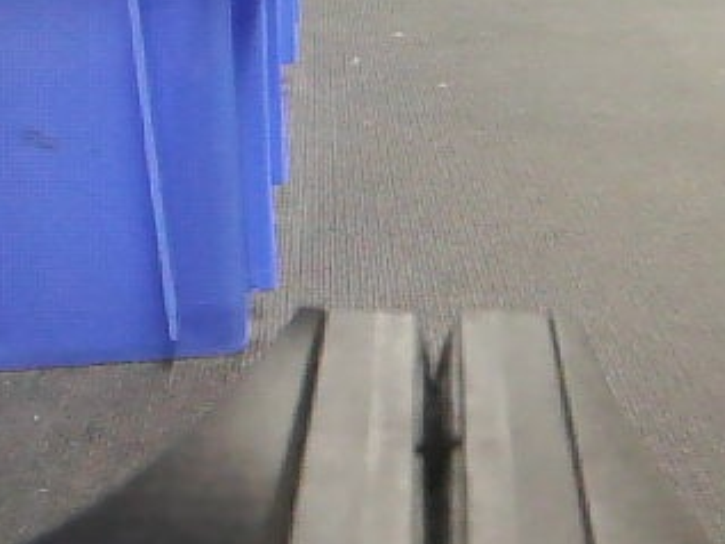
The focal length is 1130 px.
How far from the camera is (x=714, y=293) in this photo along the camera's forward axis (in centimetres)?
44.5

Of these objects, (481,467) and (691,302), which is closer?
(481,467)

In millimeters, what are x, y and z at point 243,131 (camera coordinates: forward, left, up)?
(382, 40, 48)

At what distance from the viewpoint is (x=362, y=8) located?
83.6 cm

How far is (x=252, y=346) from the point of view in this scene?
41.2 cm

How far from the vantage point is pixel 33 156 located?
0.362m

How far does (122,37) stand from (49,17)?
0.86 inches

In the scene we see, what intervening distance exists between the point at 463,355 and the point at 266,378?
0.059ft

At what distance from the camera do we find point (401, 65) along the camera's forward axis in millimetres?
710

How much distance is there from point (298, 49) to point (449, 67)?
10.4 cm

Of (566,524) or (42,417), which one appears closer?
(566,524)

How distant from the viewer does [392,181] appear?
546mm

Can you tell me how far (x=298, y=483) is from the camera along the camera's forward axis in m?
0.087

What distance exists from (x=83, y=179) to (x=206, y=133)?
0.042m

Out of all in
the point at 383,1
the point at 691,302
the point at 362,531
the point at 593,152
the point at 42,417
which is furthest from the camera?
the point at 383,1

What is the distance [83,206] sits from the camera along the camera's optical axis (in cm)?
37.2

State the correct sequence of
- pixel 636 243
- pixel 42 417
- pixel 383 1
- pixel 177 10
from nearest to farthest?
1. pixel 177 10
2. pixel 42 417
3. pixel 636 243
4. pixel 383 1

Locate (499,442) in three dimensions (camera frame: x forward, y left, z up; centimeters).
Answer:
(9.3, -1.1, -1.4)

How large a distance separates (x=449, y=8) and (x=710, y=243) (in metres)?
0.408

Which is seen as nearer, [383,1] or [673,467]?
[673,467]

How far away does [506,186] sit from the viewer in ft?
1.774

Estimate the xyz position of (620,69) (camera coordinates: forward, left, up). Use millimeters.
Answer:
(703, -164, 128)

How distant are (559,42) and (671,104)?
0.134m
